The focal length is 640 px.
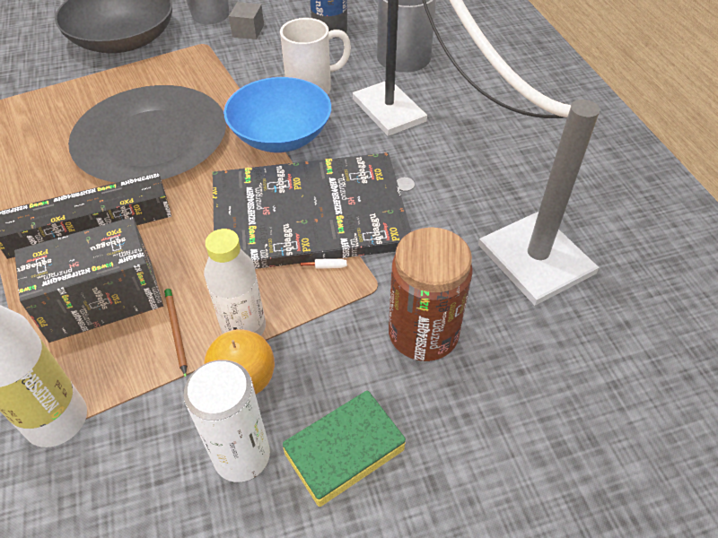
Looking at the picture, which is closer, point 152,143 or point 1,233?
point 1,233

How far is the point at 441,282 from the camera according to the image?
1.850 ft

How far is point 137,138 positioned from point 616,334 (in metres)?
0.67

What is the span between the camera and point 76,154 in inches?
33.43

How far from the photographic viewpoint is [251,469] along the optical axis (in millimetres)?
568

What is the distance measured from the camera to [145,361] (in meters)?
0.66

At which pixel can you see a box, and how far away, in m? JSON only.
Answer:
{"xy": [86, 280], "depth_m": 0.635}

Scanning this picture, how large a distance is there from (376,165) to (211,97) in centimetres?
29.8

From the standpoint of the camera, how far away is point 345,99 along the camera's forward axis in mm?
951

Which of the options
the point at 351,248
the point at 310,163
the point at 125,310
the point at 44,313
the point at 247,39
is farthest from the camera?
the point at 247,39

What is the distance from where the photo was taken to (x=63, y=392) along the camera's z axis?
1.890ft

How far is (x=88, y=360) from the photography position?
2.180 feet

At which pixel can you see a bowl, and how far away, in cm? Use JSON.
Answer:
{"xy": [277, 113], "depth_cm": 91.5}

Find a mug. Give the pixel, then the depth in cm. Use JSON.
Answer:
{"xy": [310, 55], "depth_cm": 89.1}

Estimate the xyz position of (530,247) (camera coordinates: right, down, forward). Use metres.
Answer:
(0.196, -0.024, 0.728)

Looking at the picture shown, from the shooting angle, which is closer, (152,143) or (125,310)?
(125,310)

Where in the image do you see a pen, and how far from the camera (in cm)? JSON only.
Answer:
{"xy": [176, 331], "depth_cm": 67.7}

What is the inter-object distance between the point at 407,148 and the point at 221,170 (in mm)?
254

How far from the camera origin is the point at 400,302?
60.3 cm

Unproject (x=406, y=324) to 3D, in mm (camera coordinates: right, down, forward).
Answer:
(46, 54, 620)

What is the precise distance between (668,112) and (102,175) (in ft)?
6.91
